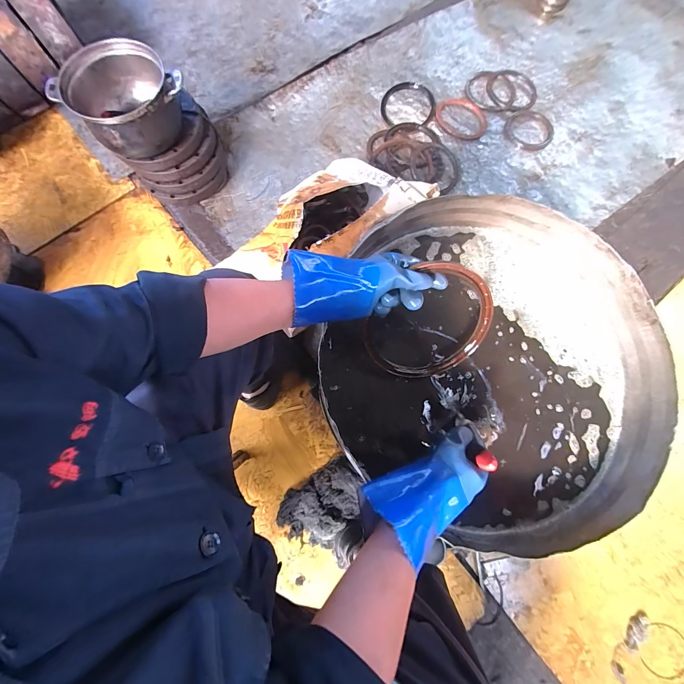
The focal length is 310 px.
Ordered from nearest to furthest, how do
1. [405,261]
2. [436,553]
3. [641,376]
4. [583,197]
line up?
[405,261]
[641,376]
[436,553]
[583,197]

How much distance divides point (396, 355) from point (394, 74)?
98.0cm

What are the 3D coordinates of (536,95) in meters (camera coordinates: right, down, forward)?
(0.621, -0.784, 0.980)

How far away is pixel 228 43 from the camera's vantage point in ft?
3.645

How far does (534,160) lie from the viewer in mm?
941

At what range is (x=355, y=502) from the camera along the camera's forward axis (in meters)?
0.759

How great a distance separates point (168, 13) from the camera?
47.05 inches

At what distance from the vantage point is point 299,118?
3.235 feet

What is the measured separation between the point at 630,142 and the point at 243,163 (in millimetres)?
1200

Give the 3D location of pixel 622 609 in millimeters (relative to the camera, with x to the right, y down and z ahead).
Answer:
(687, 654, 753)

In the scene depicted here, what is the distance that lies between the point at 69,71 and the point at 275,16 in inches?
31.54

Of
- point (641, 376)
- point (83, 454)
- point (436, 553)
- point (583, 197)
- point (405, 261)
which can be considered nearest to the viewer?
point (83, 454)

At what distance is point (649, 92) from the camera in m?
0.966

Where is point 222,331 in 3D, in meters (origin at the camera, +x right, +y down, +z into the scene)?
(-0.133, -0.012, 0.342)

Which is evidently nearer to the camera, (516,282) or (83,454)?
(83,454)

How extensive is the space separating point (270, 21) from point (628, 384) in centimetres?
158.0

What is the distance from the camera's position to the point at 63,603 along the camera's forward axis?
0.179m

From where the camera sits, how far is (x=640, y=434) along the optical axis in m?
0.516

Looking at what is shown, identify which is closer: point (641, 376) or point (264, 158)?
point (641, 376)

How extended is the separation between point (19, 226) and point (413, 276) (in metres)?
1.198

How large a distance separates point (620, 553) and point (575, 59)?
1.470m

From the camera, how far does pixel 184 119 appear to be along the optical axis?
774 mm

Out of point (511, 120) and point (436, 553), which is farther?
point (511, 120)
